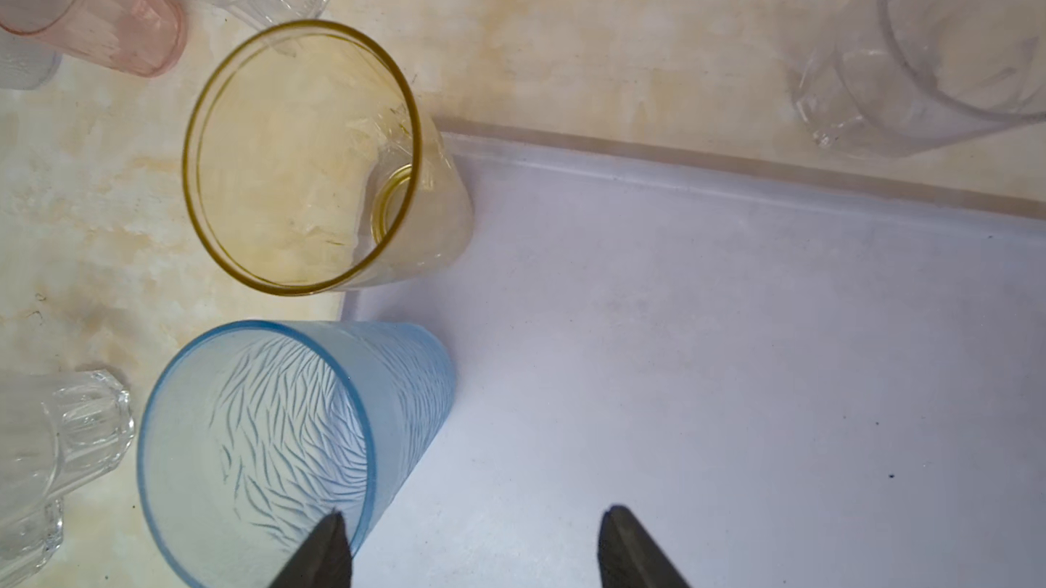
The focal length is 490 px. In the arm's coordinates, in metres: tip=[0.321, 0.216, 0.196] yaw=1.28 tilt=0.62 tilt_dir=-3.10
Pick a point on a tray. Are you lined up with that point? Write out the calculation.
Tray: pixel (853, 386)
Where the gripper would land, going straight down: (541, 393)
Gap right in the picture ≈ 0.153 m
Gap up in the picture ≈ 0.008 m
Picture right, in the arm's axes = (cos(yaw), sin(yaw)) = (cos(1.28), sin(1.28)) = (0.287, 0.958)
Picture up, in the arm's axes = (-sin(yaw), cos(yaw)) = (-0.958, 0.287)
Move = gap right · picture right + gap up · picture up = 0.153 · (0.287, 0.958) + 0.008 · (-0.958, 0.287) = (0.036, 0.149) m
New position = tip + move = (0.321, 0.216) + (0.036, 0.149) = (0.357, 0.365) m
Length of the move = √(0.036² + 0.149²) = 0.153 m
Lined up (within 0.02 m)? 0.153 ≥ 0.02, so no
